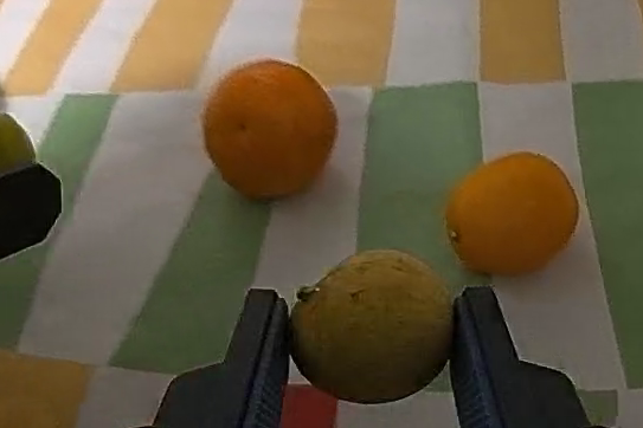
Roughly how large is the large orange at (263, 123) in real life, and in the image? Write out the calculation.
True size: about 4.1 cm
Endpoints: (220, 80), (316, 176)
Size in pixels = sqrt((316 - 220)^2 + (176 - 80)^2) = 136 px
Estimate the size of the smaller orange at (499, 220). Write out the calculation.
True size: about 3.5 cm
Endpoints: (450, 242), (574, 189)
Size in pixels = sqrt((574 - 450)^2 + (242 - 189)^2) = 135 px
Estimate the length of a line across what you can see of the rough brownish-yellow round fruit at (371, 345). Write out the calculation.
True size: about 2.5 cm
Endpoints: (371, 251), (371, 402)
Size in pixels = 402 - 251 = 151 px
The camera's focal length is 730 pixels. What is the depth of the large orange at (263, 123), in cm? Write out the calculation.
Depth = focal length * true size / size in pixels = 730 * 4.1 / 136 = 22.0 cm
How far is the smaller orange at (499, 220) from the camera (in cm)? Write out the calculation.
Depth = focal length * true size / size in pixels = 730 * 3.5 / 135 = 18.9 cm
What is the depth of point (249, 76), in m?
0.216
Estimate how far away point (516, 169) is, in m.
0.187
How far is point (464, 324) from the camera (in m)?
0.105
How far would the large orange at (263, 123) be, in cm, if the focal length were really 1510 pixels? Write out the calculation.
Depth = focal length * true size / size in pixels = 1510 * 4.1 / 136 = 45.5 cm
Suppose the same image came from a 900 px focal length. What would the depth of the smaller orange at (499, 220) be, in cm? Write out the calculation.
Depth = focal length * true size / size in pixels = 900 * 3.5 / 135 = 23.3 cm
